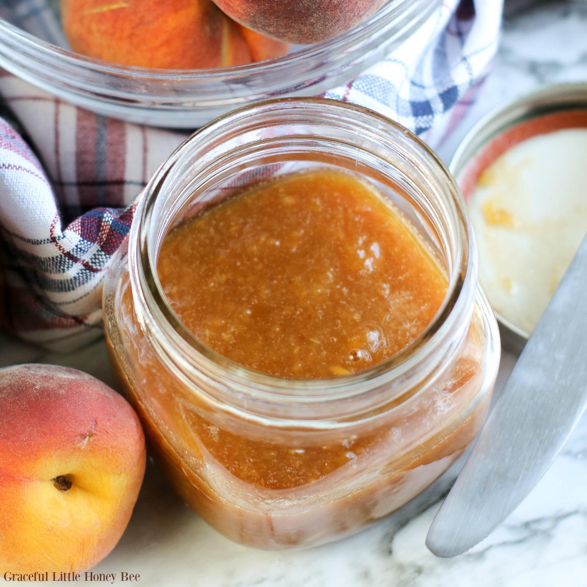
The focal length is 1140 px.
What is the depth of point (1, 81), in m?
0.343
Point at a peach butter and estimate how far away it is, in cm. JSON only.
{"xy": [299, 347], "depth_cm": 27.9}
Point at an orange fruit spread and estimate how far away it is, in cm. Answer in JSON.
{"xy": [303, 277], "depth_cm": 29.0}
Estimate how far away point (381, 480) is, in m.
0.281
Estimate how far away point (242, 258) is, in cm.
29.6
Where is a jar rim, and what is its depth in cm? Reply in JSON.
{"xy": [286, 384], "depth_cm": 24.9}
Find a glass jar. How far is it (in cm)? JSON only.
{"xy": [297, 422], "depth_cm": 26.0}
